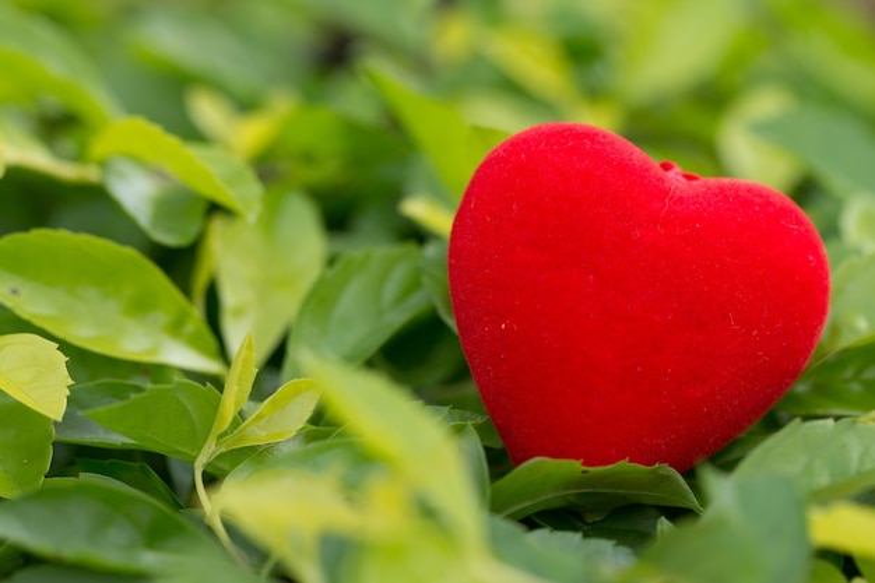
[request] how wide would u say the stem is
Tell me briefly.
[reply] The stem is roughly 0.1cm across.
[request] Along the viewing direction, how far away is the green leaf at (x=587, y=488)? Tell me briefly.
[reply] The camera sees the green leaf at (x=587, y=488) at a depth of 17.4cm.
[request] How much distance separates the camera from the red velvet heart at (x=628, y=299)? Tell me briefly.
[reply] The range from the camera to the red velvet heart at (x=628, y=299) is 17.3cm.
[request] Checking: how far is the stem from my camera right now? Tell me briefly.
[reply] Looking through the camera, the stem is about 16.3cm away.
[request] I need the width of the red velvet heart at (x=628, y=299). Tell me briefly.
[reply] The red velvet heart at (x=628, y=299) is roughly 4.2cm across.
